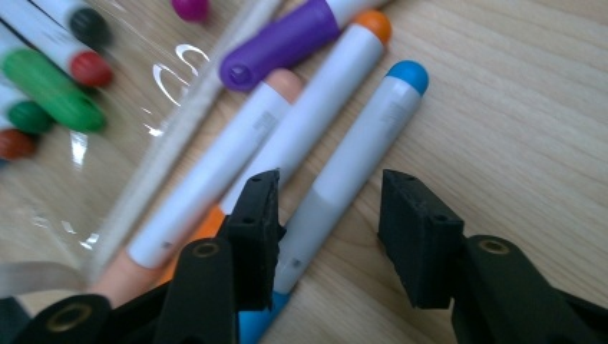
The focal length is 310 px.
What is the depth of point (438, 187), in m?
0.109
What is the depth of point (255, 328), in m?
0.092
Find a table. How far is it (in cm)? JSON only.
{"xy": [516, 108], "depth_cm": 10.6}
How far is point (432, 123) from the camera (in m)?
0.112
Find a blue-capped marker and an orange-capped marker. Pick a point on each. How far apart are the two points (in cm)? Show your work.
Blue-capped marker: at (359, 154), depth ~ 10.3 cm
Orange-capped marker: at (316, 122), depth ~ 10.7 cm
Difference across the image ~ 1.8 cm
Depth difference = 10.7 - 10.3 = 0.4 cm
Distance = sqrt(difference across the image**2 + depth difference**2) = sqrt(1.8**2 + 0.4**2) = 1.8 cm
